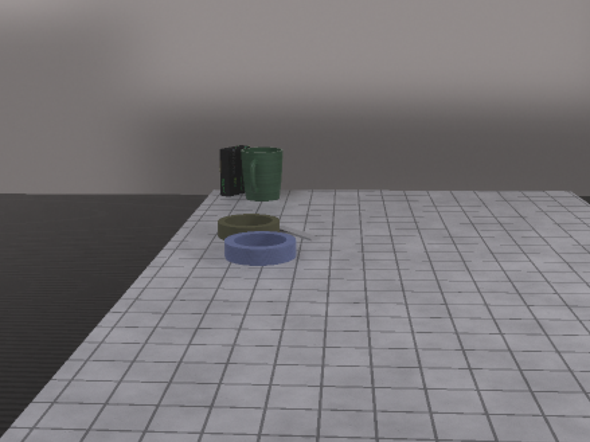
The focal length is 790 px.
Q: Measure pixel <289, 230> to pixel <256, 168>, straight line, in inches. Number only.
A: 10.2
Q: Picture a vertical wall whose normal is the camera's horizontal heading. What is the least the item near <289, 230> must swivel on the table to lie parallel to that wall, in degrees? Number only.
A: 54
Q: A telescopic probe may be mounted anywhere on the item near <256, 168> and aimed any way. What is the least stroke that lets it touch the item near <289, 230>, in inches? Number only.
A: 7.6
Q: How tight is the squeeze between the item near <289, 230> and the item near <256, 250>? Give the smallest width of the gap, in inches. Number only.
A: 2.4
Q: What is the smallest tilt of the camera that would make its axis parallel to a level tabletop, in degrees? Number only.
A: 13
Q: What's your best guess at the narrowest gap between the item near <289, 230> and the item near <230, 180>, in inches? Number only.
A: 11.0
